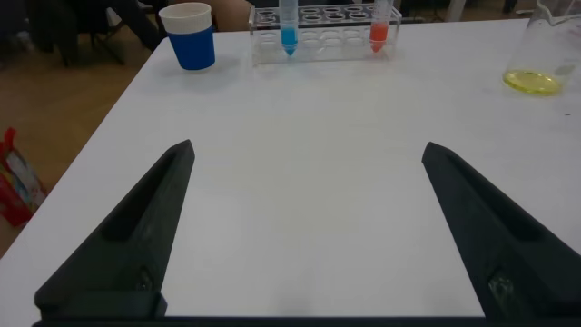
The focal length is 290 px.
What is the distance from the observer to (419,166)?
308 millimetres

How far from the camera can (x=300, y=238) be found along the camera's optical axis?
0.819 ft

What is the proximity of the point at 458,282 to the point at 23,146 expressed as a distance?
1.925m

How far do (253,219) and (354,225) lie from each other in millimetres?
90

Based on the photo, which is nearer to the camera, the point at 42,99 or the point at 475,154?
the point at 475,154

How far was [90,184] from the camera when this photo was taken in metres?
0.302

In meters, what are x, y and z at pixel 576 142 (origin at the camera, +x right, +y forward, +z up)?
(0.333, 0.331, 0.023)

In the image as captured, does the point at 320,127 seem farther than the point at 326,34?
No

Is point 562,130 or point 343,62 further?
point 343,62

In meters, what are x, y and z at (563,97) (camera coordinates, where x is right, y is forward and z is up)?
(0.383, 0.399, 0.089)

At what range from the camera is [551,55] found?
1.214ft

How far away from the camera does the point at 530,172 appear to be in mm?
298

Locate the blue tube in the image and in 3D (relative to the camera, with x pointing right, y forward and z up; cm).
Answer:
[289, 26], at (0.6, 45.7, 21.2)

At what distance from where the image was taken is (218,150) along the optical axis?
1.104 ft

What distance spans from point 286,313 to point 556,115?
1.366 feet

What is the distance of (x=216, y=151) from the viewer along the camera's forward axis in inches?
13.20

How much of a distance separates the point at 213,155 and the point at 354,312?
0.212 metres

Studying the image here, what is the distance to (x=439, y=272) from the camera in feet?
0.735
